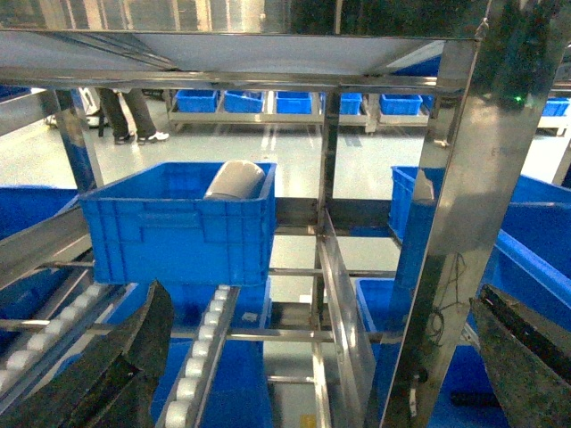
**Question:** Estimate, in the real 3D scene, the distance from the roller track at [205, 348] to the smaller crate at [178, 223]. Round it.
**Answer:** Around 22 centimetres, point to point.

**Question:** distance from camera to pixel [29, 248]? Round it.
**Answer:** 79 centimetres, roughly.

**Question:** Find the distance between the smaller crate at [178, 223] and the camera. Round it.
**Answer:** About 61 centimetres.

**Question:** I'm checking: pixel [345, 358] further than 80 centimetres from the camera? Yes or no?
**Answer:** no

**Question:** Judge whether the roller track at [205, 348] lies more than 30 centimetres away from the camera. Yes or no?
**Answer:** yes

